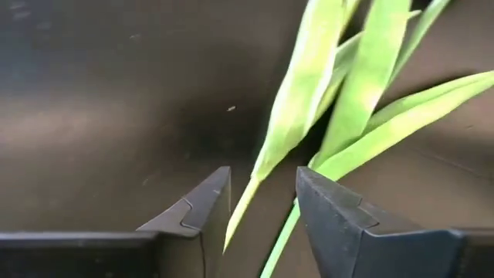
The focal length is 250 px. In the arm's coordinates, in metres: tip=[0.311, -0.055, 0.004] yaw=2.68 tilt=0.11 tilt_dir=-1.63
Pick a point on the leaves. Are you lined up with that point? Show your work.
Leaves: pixel (309, 116)
Going straight down, the gripper lands at: (268, 171)
Gap right in the image ≈ 0.015 m
Gap up in the image ≈ 0.028 m
Image right, in the arm's axes = (cos(yaw), sin(yaw)) = (cos(2.68), sin(2.68)) = (-0.895, 0.445)
Image up, in the arm's axes = (-sin(yaw), cos(yaw)) = (-0.445, -0.895)
Move = gap right × image right + gap up × image up = 0.015 × (-0.895, 0.445) + 0.028 × (-0.445, -0.895) = (-0.026, -0.018) m
Target = tip + move = (0.311, -0.055) + (-0.026, -0.018) = (0.285, -0.073) m
Distance to move = √((-0.026)² + (-0.018)²) = 0.032 m
Lined up (within 0.02 m)? 0.032 ≥ 0.02, so no
